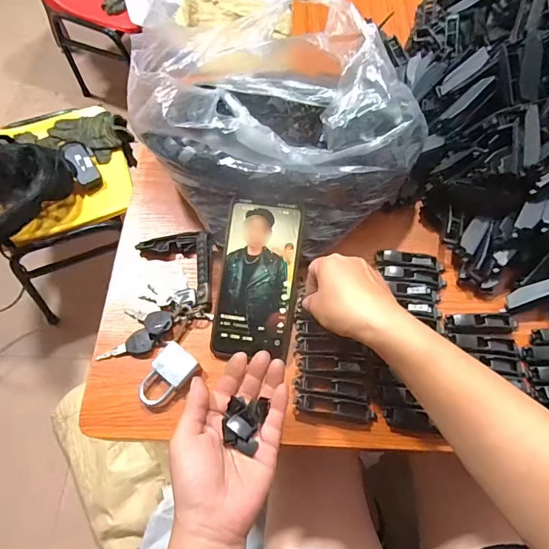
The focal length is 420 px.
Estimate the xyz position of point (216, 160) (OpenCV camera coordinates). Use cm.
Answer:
(-5.9, -11.5, 42.4)

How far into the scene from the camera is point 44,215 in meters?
0.90

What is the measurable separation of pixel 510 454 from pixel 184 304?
316mm

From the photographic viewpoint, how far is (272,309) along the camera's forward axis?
424 mm

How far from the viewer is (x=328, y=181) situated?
419 millimetres

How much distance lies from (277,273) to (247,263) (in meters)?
0.03

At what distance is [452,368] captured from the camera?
0.956ft

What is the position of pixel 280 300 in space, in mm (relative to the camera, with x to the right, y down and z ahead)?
(6, 27, 424)

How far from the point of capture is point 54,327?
1.08m

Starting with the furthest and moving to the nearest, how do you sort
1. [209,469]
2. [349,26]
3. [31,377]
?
[31,377] → [349,26] → [209,469]

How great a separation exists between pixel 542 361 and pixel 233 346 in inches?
11.91

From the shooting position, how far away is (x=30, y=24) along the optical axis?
1823mm

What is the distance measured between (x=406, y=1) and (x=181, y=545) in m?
0.81

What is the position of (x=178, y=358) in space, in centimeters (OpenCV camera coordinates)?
(-9.5, 8.4, 41.5)

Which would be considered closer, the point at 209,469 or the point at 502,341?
the point at 209,469

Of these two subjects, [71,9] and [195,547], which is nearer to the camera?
[195,547]

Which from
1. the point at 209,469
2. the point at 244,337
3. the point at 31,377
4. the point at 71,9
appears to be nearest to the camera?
the point at 209,469

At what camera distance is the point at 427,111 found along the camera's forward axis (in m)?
0.50

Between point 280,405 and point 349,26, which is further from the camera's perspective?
point 349,26

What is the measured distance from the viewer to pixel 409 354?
304 mm

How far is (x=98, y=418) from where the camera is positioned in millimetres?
405

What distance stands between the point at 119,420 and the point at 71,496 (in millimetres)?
658

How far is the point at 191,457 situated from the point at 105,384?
162mm
